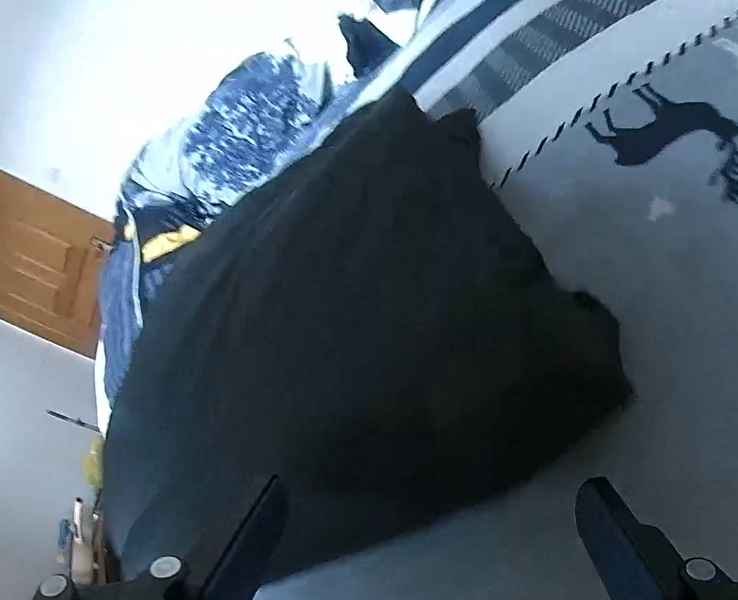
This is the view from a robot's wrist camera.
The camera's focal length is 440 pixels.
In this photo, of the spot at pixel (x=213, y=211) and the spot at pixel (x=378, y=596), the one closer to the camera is the spot at pixel (x=378, y=596).
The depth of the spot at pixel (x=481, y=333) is 14.9 cm.
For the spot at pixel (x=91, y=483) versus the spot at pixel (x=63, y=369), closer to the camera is the spot at pixel (x=91, y=483).
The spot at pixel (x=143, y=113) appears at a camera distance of 163.9 cm.
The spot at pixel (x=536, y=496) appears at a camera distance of 13.6 cm.
